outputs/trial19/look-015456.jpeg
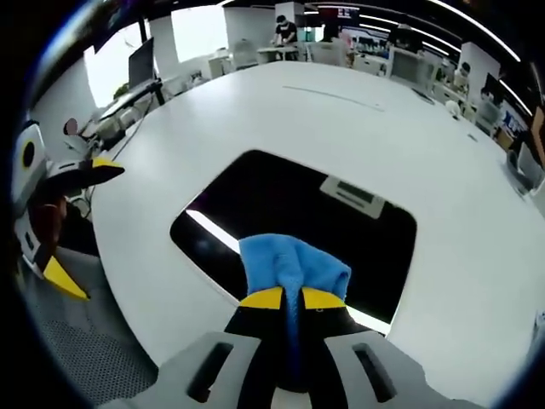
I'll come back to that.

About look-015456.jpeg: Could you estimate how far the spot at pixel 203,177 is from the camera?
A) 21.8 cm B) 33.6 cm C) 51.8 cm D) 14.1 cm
A
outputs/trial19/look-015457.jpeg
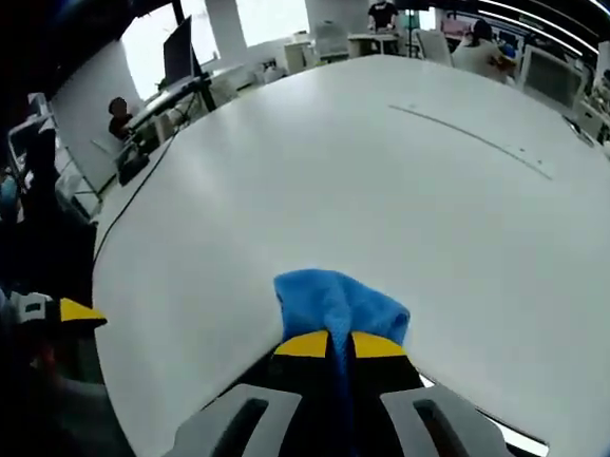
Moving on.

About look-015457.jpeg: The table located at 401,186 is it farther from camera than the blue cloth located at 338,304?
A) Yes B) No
A
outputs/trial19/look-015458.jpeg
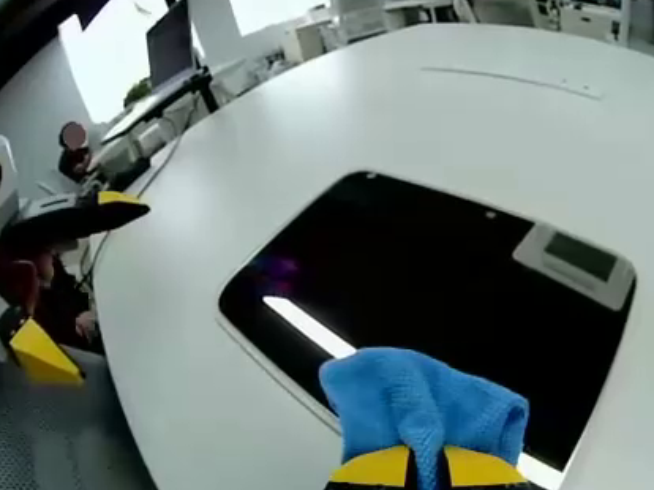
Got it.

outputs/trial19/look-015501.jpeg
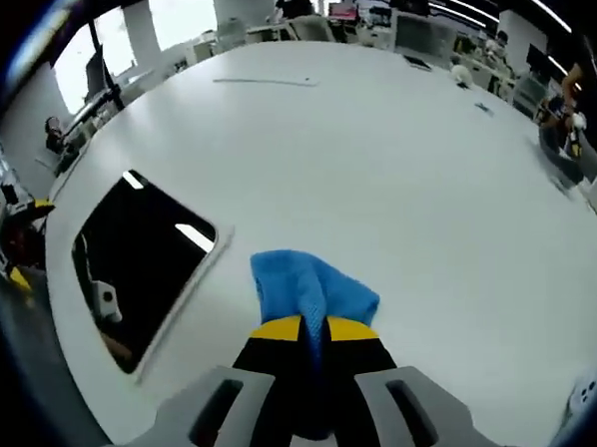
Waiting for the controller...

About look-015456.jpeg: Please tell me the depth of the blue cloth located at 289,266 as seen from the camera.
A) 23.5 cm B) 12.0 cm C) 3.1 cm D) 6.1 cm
B
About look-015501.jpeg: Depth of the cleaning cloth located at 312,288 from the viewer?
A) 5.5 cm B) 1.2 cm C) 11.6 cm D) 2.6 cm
C
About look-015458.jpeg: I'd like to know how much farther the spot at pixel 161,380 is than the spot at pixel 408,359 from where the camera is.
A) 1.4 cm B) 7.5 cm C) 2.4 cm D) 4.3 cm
B
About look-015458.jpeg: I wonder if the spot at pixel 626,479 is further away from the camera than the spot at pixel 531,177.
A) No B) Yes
A
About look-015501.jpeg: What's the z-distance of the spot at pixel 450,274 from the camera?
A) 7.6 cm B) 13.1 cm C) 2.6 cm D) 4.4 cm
B
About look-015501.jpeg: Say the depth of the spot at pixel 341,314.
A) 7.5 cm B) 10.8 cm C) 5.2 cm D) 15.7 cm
B
